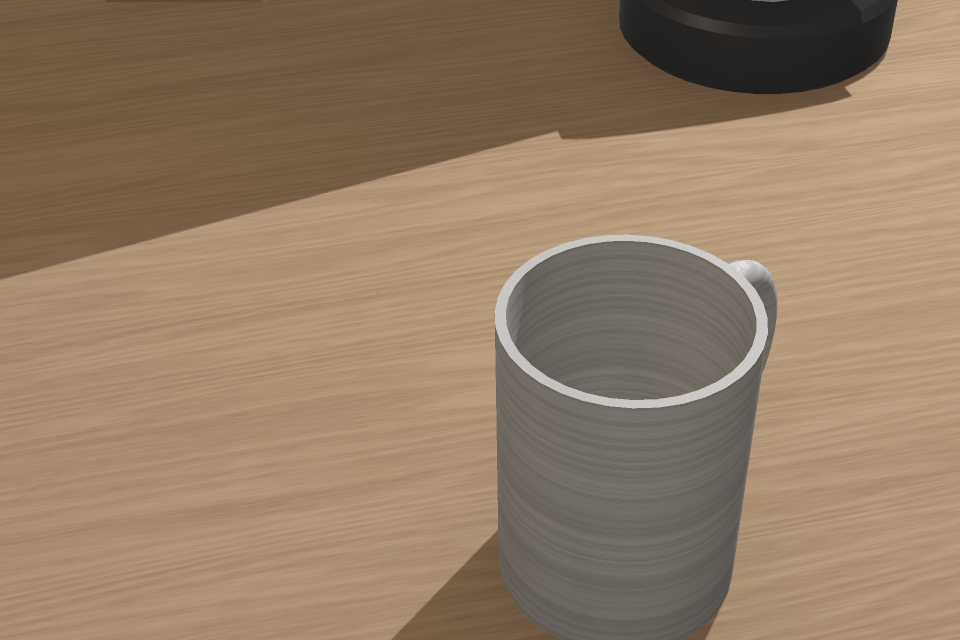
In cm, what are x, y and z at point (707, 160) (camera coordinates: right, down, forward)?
(9.9, -6.9, 60.9)

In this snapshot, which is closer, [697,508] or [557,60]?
[697,508]

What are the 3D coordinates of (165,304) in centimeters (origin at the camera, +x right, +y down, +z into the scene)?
(-12.1, -0.6, 53.9)

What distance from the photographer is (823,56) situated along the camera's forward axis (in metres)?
0.64

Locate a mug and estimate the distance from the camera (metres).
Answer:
(624, 472), 0.361 metres

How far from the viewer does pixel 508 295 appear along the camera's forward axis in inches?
15.04

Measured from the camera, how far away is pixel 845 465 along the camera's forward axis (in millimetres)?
466

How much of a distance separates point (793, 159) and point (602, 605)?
0.28 m

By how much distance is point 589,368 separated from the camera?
0.43 metres

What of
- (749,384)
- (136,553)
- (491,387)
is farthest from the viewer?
(491,387)

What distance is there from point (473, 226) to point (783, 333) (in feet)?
0.44

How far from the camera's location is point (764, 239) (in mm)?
564

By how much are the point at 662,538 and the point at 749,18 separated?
0.33 m

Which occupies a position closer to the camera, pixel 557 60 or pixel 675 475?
pixel 675 475

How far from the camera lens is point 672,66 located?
25.88 inches

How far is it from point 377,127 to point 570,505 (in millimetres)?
302

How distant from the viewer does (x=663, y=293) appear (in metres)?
0.41

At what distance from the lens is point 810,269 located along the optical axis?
548 mm
